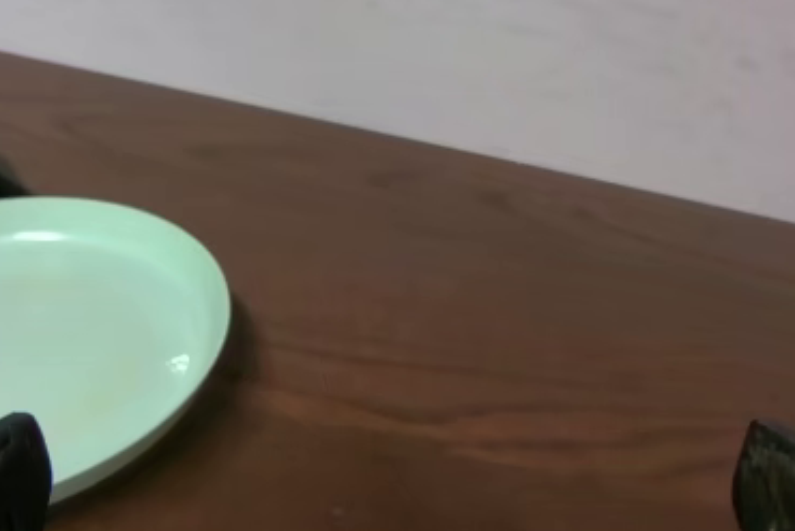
- Approach-axis distance from fingertips to the plate at (37, 306), please. Measure in m.
- Roughly 0.197 m.
- left or right of the jaws: the plate at (37, 306)
- Left.
